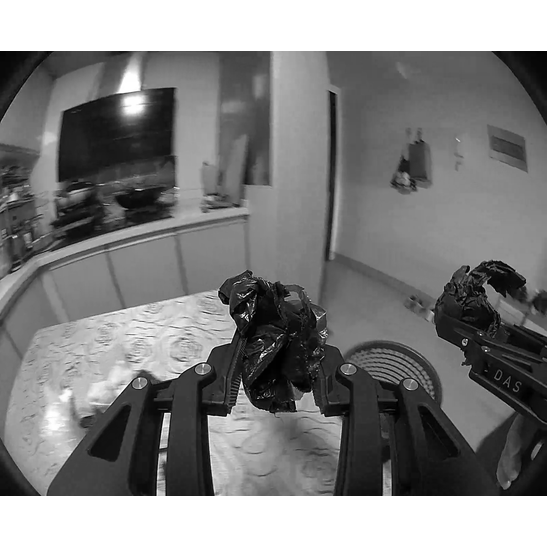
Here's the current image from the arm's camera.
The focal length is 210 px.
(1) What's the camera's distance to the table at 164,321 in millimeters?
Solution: 405
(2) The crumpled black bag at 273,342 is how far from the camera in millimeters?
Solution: 93
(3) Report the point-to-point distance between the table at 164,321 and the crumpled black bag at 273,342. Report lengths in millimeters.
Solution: 395
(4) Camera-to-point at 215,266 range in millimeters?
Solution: 1108
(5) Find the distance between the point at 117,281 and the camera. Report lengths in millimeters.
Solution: 825
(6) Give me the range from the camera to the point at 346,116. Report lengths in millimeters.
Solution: 1693
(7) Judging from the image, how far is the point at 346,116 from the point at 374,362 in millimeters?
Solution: 2417
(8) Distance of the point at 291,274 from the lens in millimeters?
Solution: 1066
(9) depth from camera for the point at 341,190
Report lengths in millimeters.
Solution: 2132
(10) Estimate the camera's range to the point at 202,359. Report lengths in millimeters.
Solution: 320
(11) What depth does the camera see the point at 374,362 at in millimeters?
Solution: 368
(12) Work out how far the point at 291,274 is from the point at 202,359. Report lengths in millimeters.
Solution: 792
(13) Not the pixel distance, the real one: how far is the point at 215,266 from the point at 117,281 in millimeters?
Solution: 534
